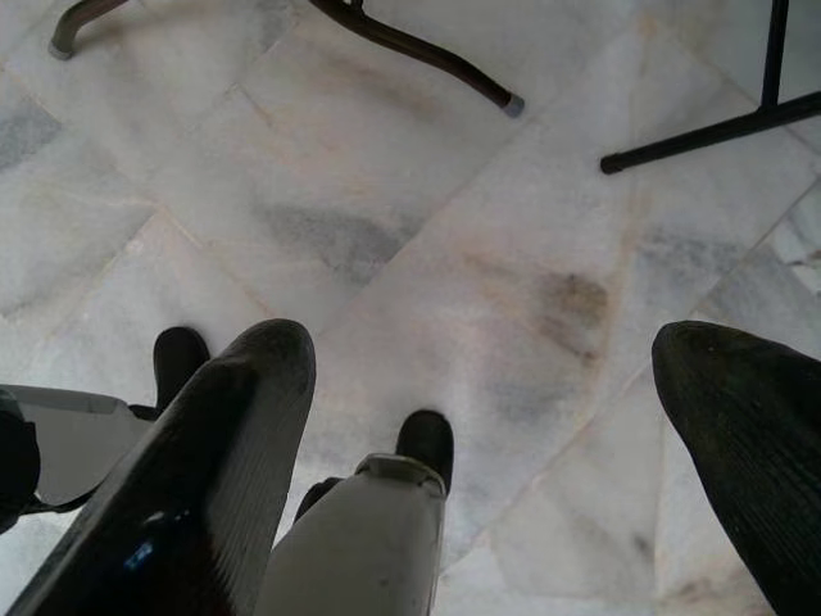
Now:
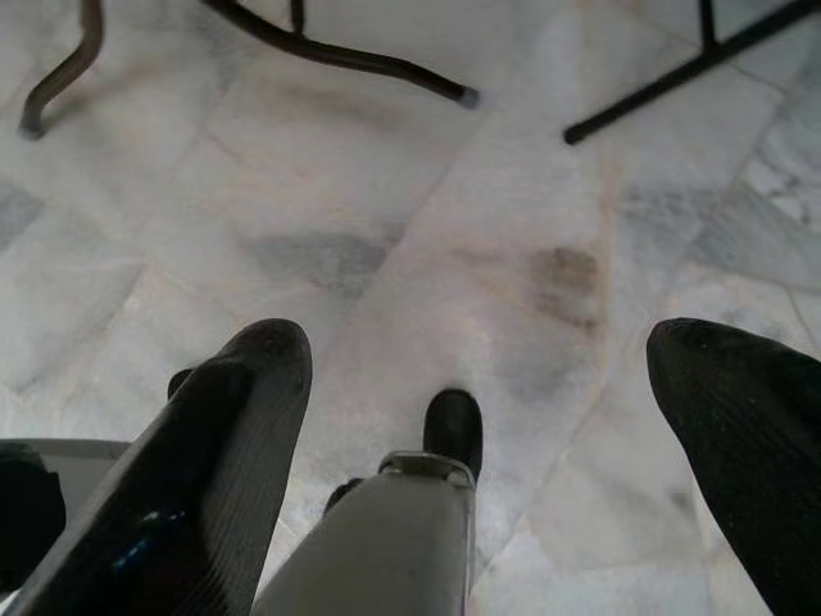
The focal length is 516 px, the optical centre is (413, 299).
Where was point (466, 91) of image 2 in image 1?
[511, 98]
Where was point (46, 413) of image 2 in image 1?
[29, 340]
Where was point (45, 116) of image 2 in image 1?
[79, 37]
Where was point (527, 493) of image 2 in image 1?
[494, 510]
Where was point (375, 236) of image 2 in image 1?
[391, 226]
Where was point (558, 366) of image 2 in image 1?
[549, 391]
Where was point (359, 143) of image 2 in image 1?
[394, 129]
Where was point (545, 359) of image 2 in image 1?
[538, 383]
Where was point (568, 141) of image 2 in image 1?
[604, 170]
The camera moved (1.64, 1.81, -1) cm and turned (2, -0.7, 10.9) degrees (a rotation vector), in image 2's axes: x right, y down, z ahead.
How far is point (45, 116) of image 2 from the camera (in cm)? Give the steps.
In image 1: (79, 37)
Lens distortion: small
Corrected for the turn = (79, 37) rotated by (-2, 0.7, -10.9) degrees = (52, 126)
Parallax in y = 126 - 116 = 10 px
Pixels from centre = 126 - 299 = -173 px
Depth = (focal length * move down - pixels from centre * move ahead) / parallax = (516 * 1.81 - (-173) * (-1)) / 10 = (933.96 - 173) / 10 = 760.96 / 10 = 76.1 cm
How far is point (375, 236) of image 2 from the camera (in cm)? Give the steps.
In image 1: (391, 226)
Lens distortion: small
Corrected for the turn = (391, 226) rotated by (-2, 0.7, -10.9) degrees = (386, 249)
Parallax in y = 249 - 236 = 13 px
Pixels from centre = 249 - 299 = -50 px
Depth = (focal length * move down - pixels from centre * move ahead) / parallax = (516 * 1.81 - (-50) * (-1)) / 13 = (933.96 - 50) / 13 = 883.96 / 13 = 68.0 cm
